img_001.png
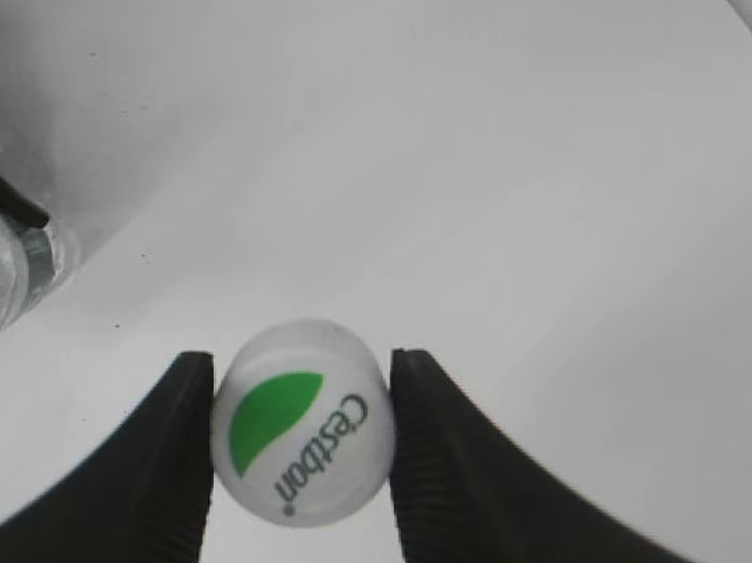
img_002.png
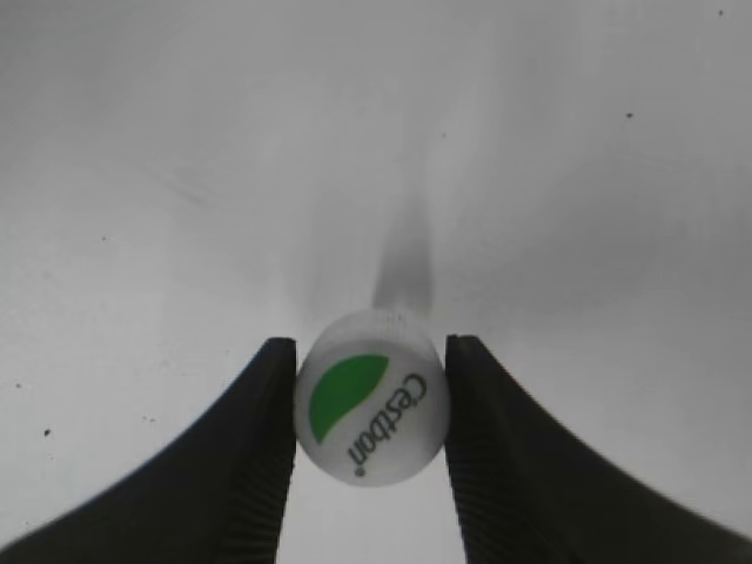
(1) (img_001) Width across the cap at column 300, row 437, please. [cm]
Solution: around 3.0 cm
